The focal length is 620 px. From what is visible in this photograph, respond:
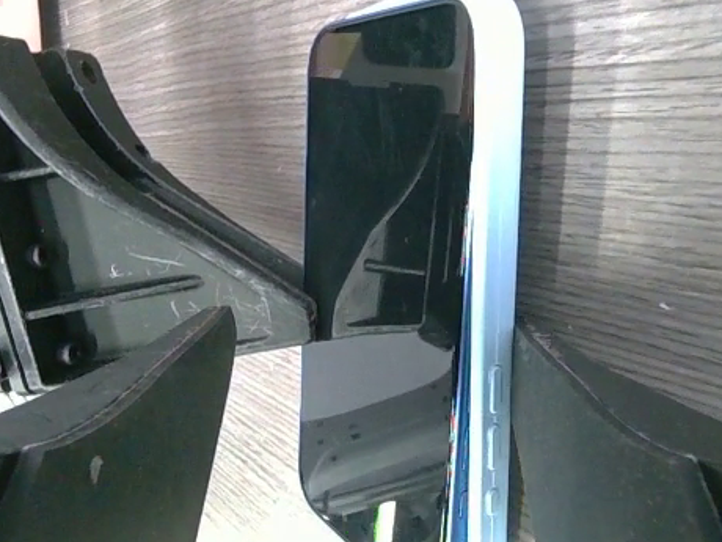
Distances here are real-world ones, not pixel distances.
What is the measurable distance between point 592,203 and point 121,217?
0.124 m

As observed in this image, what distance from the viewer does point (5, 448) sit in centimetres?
6.7

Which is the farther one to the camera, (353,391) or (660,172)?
(353,391)

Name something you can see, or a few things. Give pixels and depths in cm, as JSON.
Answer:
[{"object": "phone", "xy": [397, 354], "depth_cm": 15.1}]

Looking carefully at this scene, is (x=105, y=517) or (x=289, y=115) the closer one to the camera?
(x=105, y=517)

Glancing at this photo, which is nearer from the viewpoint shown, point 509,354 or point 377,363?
point 509,354

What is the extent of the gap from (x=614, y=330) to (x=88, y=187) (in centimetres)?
13.8

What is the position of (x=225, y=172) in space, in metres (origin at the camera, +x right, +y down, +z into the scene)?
(-0.057, -0.041, 0.258)

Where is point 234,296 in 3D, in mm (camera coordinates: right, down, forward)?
(-36, 7, 176)

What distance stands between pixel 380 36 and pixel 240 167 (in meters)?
0.118

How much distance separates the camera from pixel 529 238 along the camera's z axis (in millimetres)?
145

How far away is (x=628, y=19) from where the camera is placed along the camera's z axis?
0.121 meters

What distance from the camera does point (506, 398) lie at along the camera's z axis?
0.137 meters

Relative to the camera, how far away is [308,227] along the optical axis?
0.588 ft

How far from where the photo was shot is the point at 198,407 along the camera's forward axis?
0.403 ft

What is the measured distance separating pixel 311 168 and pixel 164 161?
6.25 inches

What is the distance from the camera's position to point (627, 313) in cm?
12.8

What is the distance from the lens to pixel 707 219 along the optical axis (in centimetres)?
11.4
